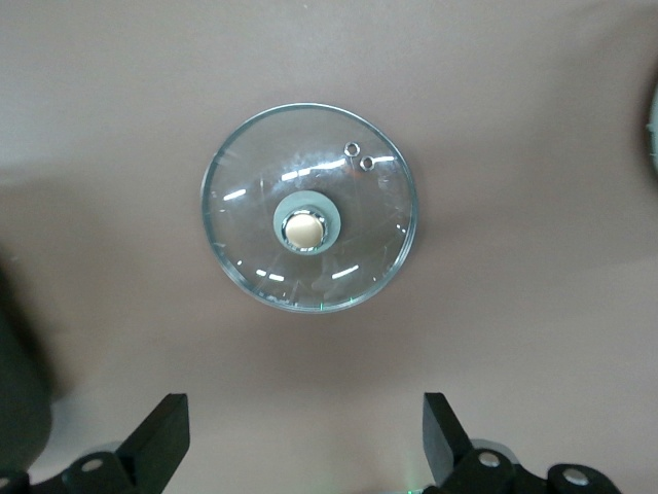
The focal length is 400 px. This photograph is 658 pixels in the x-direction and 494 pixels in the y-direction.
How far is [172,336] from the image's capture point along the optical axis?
0.511 meters

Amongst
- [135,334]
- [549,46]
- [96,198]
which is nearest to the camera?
[549,46]

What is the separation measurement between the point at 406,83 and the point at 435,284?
0.742 feet

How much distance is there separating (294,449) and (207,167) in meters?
0.413

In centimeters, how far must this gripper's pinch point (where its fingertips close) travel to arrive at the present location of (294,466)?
49.8

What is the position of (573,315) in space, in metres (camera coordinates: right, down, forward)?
(0.295, 0.078, 0.484)

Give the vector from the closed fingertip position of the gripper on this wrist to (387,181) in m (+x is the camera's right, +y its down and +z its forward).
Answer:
(0.070, -0.138, 0.267)

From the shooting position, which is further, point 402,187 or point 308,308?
point 308,308

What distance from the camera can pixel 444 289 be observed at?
476 millimetres

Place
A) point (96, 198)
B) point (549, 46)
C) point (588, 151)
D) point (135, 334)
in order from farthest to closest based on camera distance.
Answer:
point (135, 334) > point (96, 198) > point (588, 151) > point (549, 46)

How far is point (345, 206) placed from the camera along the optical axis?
443mm

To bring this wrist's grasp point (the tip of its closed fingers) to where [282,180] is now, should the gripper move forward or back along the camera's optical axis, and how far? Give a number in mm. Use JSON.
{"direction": "forward", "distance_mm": 270}

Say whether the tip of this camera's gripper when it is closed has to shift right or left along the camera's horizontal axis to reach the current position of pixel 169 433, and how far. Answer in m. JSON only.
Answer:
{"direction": "left", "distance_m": 0.044}

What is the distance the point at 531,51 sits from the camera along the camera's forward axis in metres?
0.383

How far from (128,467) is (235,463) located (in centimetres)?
54.9

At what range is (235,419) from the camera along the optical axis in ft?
1.832

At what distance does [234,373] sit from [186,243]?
18.7 centimetres

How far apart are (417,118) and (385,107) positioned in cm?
3.6

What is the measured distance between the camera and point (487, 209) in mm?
440

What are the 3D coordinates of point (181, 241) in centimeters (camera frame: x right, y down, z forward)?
(-17.6, -1.2, 46.4)

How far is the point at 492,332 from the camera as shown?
496 mm

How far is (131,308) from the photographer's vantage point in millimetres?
499

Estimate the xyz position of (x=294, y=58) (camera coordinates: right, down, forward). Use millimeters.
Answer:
(-37, -191, 391)

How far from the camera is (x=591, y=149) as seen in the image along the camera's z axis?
0.414 metres

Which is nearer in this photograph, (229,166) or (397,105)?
(397,105)

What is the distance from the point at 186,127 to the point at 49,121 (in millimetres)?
147

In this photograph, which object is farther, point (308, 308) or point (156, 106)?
point (308, 308)
